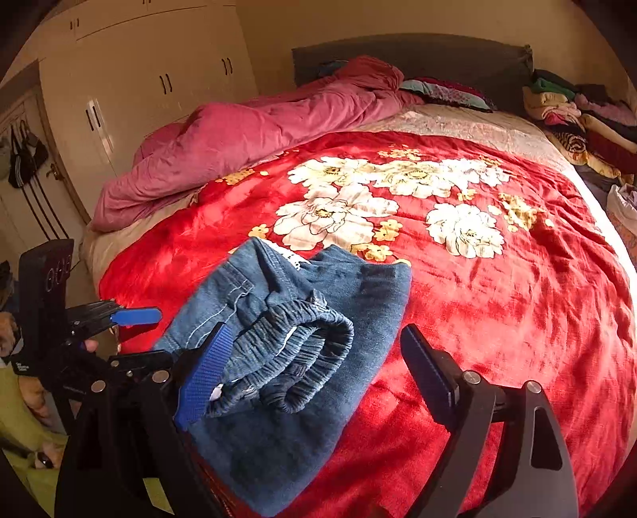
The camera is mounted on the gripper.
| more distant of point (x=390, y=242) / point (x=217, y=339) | Point (x=390, y=242) |
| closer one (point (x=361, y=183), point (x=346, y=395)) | Point (x=346, y=395) |
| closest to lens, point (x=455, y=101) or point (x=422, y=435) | Point (x=422, y=435) |
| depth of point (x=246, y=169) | 61.1 cm |
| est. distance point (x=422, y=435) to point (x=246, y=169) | 66.5 cm |
